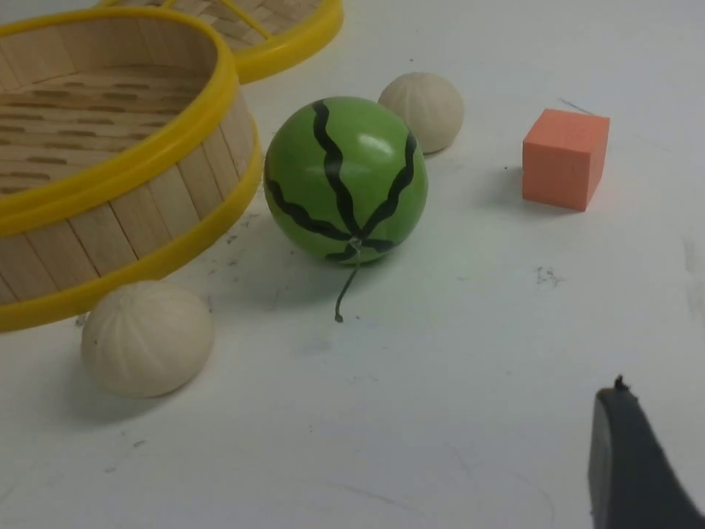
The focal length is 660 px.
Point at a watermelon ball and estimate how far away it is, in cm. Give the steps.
Position in the image: (344, 177)
Endpoints: (301, 109), (389, 251)
Apparent size = √((389 − 301)² + (251 − 109)²) = 167 px
Physical size ≈ 7.1 cm
Depth = focal length × physical size ÷ apparent size = 660 × 7.1 ÷ 167 = 28.1 cm
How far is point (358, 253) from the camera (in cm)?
29.4
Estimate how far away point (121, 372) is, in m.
0.254
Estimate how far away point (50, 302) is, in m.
0.307
